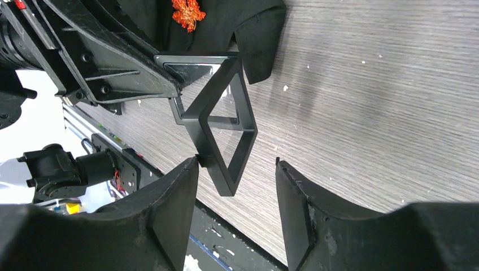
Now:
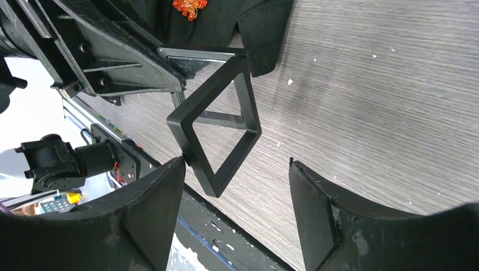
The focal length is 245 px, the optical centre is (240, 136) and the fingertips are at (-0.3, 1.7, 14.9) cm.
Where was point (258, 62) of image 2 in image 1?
[254, 69]
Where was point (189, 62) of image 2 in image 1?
[185, 68]
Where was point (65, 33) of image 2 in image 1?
[68, 44]
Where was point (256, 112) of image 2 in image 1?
[252, 114]
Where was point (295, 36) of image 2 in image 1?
[289, 45]
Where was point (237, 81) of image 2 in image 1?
[233, 82]
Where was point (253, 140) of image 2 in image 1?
[251, 141]
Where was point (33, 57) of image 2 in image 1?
[40, 68]
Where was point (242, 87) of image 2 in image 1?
[237, 87]
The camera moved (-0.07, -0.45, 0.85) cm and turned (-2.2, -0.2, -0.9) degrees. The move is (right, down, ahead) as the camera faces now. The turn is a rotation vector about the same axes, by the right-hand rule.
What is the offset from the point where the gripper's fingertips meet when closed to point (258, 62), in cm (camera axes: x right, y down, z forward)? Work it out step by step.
Match in image 1: (254, 69)
Lens distortion: small
Corrected for the turn = (254, 69) rotated by (2.2, 0.2, 0.9) degrees = (256, 59)
Shift in y = 59 - 62 = -3 px, too small to triangulate
Depth by eye: about 21.0 cm
Right of the camera = (x - centre x) * depth / focal length = (258 - 240) * 21.0 / 245 = 1.5 cm
Down from the camera = (y - centre y) * depth / focal length = (62 - 136) * 21.0 / 245 = -6.3 cm
From the fingertips = (right, down, depth) - fingertips = (1.5, -6.3, 21.0) - (-0.3, 1.7, 14.9) = (1.8, -8.0, 6.1) cm
Between the fingers? no
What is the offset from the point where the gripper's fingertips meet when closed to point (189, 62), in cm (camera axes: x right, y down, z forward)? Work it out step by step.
Match in image 1: (185, 68)
Lens distortion: small
Corrected for the turn = (185, 68) rotated by (2.2, 0.2, 0.9) degrees = (186, 57)
Shift in y = 57 - 62 = -5 px, too small to triangulate
Depth by eye: about 18.3 cm
Right of the camera = (x - centre x) * depth / focal length = (189 - 240) * 18.3 / 245 = -3.8 cm
Down from the camera = (y - centre y) * depth / focal length = (62 - 136) * 18.3 / 245 = -5.5 cm
From the fingertips = (right, down, depth) - fingertips = (-3.8, -5.5, 18.3) - (-0.3, 1.7, 14.9) = (-3.5, -7.2, 3.4) cm
Between the fingers? no
